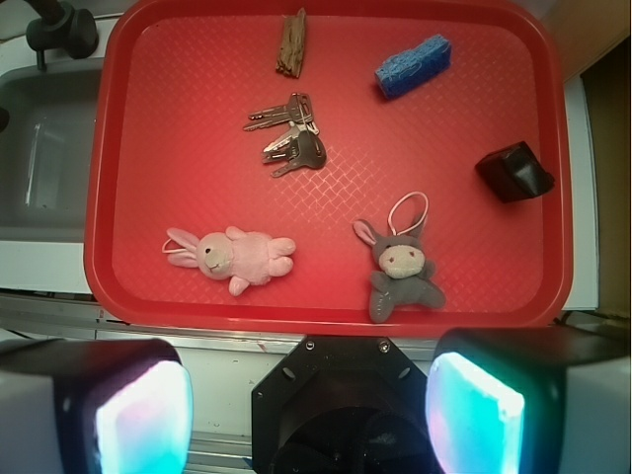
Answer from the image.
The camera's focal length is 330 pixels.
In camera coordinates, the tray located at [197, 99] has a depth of three hundred three millimetres.
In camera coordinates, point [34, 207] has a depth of three hundred forty millimetres.
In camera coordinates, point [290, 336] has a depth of two hundred eighty-nine millimetres.
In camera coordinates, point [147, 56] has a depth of three hundred nine millimetres.
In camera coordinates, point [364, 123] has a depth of two hundred ninety-two millimetres.
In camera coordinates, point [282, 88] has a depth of two hundred ninety-nine millimetres.
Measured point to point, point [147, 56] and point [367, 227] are two hundred seventy-one millimetres apart.
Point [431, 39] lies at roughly two hundred sixty-five millimetres from the camera.
